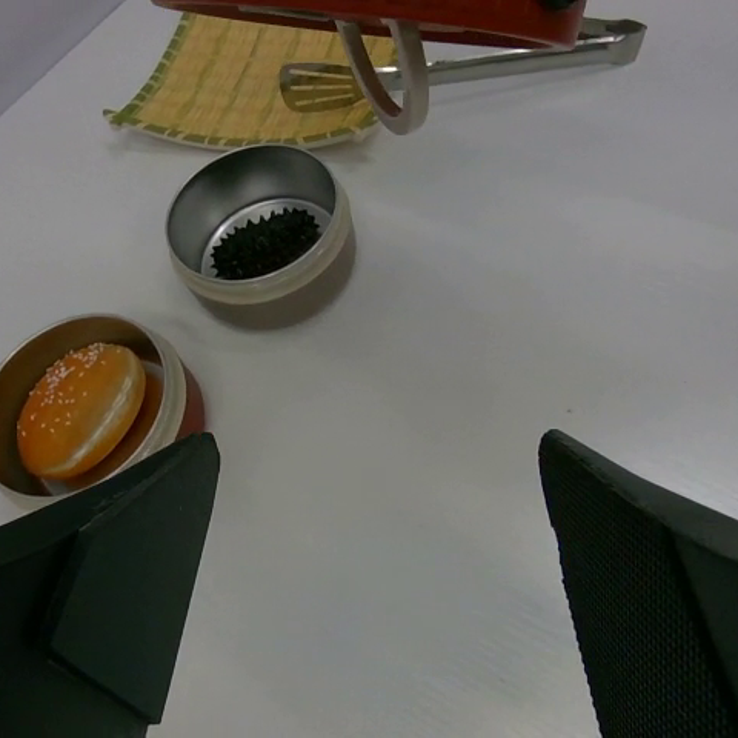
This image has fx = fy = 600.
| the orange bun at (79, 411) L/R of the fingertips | left |
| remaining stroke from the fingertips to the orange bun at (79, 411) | 10.6 cm |
